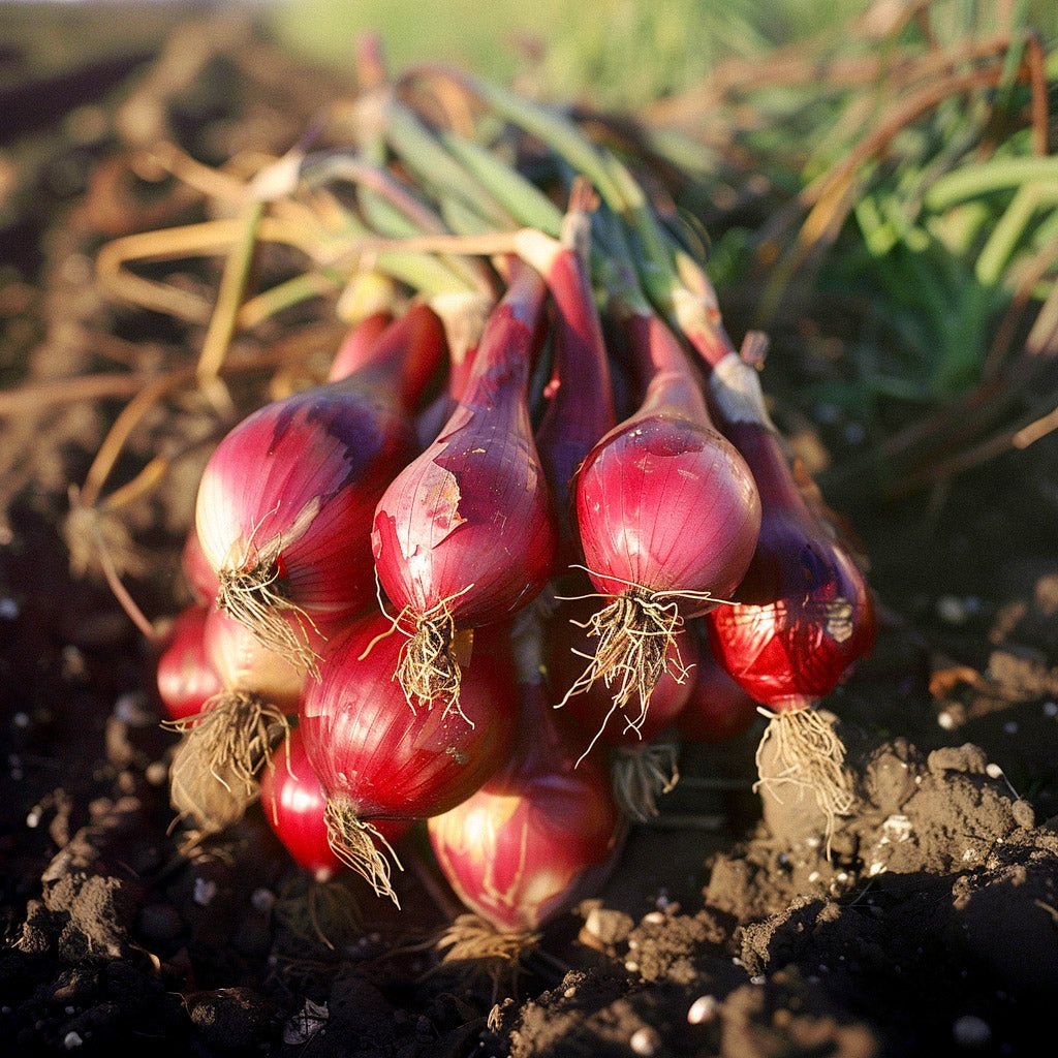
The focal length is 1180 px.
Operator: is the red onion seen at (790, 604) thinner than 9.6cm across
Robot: Yes
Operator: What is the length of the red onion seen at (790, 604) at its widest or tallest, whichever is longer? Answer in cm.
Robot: 17.0
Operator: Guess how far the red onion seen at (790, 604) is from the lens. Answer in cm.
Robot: 41.3
